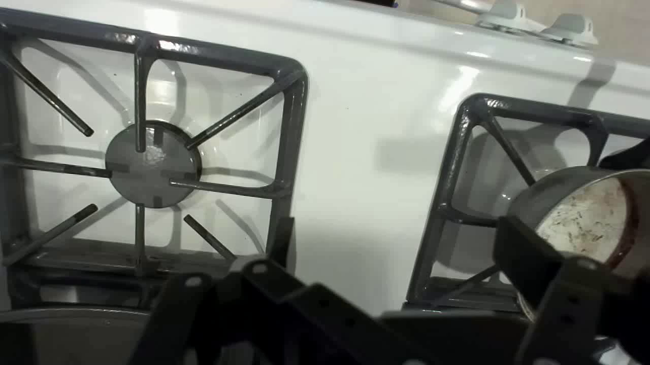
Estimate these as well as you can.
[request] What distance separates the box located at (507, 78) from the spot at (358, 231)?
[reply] I'd need a view that shows the box, and this one doesn't.
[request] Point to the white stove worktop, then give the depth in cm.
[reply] (350, 193), 38.0 cm
